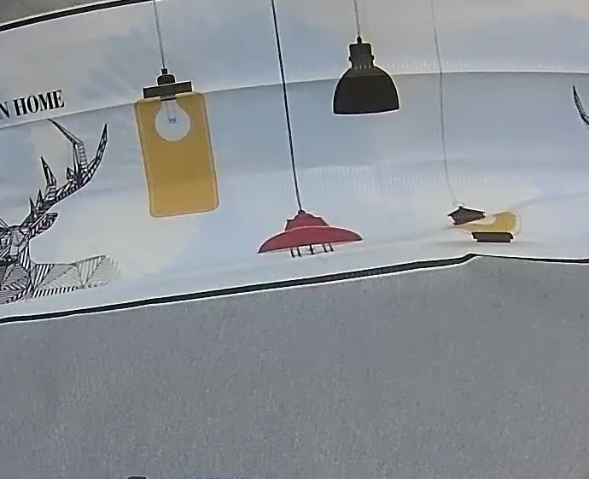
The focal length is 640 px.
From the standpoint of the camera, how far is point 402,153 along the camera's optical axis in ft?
1.860

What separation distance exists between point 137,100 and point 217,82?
7.0 centimetres

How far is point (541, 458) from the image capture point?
314 mm

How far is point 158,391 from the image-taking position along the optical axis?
37.5cm

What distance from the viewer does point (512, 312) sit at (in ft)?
1.370

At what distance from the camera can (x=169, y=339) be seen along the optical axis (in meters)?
0.417

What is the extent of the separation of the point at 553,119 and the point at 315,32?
0.774 ft

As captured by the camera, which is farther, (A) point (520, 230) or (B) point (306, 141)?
(B) point (306, 141)

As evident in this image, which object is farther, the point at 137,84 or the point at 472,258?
the point at 137,84

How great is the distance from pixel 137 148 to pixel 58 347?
206 millimetres

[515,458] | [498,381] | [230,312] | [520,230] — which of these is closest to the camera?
[515,458]

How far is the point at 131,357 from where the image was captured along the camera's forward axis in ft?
1.319

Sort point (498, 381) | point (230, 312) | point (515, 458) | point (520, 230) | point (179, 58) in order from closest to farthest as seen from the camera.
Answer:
point (515, 458)
point (498, 381)
point (230, 312)
point (520, 230)
point (179, 58)

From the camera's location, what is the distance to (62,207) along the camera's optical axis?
553 mm

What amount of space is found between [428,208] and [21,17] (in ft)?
1.271

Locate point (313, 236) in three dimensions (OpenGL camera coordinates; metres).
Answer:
(0.015, 0.003, -0.515)

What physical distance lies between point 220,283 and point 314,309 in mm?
76

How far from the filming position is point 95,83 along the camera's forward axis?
528mm

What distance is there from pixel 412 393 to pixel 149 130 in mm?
325

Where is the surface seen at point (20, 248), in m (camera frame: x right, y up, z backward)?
(-0.240, -0.003, -0.528)

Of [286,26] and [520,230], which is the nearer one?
[520,230]

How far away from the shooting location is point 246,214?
1.790ft

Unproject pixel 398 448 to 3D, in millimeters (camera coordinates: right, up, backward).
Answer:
(58, -110, -327)
